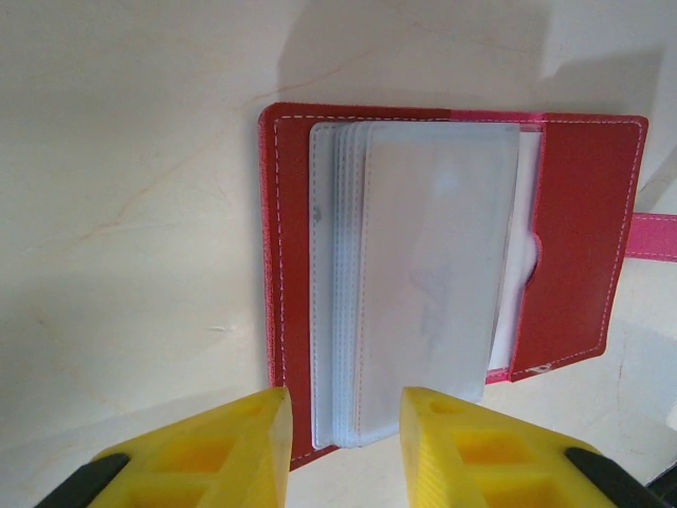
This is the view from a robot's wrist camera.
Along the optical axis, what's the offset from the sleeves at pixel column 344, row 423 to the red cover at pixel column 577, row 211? 1.4 in
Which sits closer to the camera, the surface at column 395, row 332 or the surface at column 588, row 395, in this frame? the surface at column 395, row 332
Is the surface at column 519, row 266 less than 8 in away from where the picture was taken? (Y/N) Y
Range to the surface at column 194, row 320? 4.0 in
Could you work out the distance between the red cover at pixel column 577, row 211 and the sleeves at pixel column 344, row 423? 4.5 in
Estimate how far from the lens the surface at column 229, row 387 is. 4.4 in
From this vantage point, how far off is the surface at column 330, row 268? 4.2 in
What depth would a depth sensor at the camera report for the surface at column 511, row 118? 5.3 in
